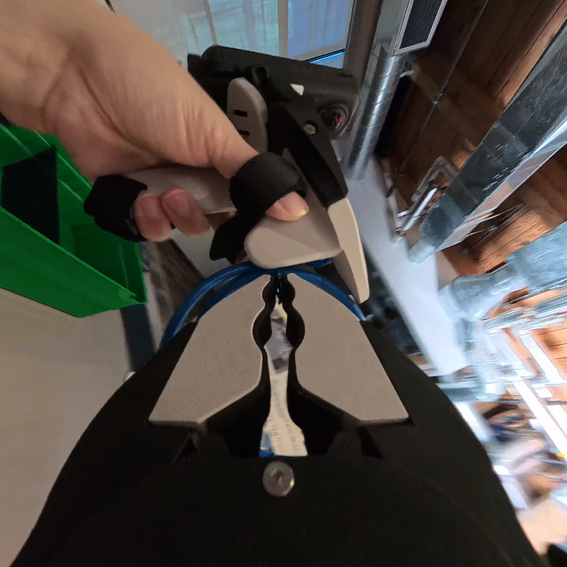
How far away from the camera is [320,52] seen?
2.841 metres

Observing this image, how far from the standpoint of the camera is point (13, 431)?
0.835 feet

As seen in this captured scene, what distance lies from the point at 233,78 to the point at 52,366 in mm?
382

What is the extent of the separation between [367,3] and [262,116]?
3485 mm

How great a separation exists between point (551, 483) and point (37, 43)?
406.2 cm

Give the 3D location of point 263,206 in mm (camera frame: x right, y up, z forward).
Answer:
(-10, 36, 126)

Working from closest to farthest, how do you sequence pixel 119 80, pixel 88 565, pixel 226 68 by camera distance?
pixel 88 565 → pixel 119 80 → pixel 226 68

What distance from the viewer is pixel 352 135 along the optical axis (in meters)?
3.104

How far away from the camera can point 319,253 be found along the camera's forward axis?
13.8 centimetres

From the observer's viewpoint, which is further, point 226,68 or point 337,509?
point 226,68

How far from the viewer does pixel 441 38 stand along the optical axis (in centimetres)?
255.7

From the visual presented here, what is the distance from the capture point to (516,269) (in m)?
1.967

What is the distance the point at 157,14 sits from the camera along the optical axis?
2.126m

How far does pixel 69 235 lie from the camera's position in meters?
0.461

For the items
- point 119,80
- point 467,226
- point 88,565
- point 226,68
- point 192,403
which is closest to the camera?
point 88,565

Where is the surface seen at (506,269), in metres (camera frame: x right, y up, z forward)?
(1.765, 0.098, 2.121)

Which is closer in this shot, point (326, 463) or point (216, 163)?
point (326, 463)

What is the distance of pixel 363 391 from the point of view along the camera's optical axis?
0.070m

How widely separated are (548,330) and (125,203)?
11.859 ft

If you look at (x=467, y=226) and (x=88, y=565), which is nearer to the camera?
(x=88, y=565)

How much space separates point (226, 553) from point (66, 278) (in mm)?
378

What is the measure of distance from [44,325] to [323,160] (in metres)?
0.406

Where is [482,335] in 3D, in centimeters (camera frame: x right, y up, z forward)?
(189.5, -50.8, 253.0)
